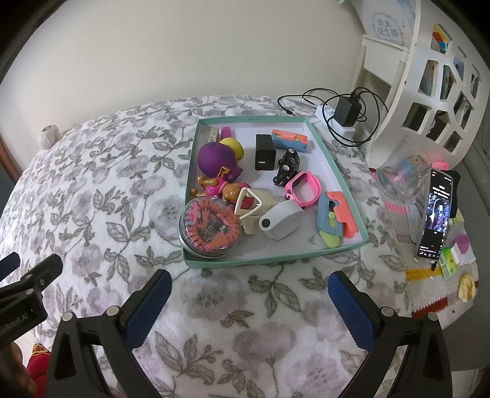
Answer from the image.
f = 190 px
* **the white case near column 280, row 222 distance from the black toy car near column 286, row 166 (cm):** 10
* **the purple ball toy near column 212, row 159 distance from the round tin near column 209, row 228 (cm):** 10
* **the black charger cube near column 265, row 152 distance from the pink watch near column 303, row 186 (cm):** 8
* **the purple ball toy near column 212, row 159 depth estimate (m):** 0.24
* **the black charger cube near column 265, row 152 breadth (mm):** 31
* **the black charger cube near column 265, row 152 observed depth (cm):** 27
